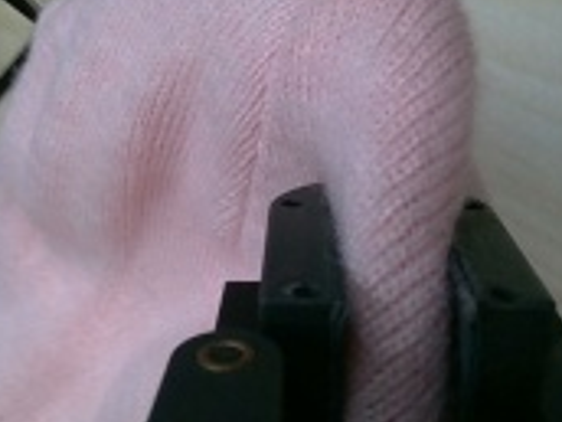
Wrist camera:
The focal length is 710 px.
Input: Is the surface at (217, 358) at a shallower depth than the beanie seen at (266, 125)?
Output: Yes
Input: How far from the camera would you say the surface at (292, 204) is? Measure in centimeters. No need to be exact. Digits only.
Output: 10
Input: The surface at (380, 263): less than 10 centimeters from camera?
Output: Yes
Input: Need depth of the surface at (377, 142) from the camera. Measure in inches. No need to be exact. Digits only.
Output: 3
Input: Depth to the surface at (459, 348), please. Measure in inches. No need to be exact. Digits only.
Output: 3
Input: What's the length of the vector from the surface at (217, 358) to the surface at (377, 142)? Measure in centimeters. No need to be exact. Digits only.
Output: 3
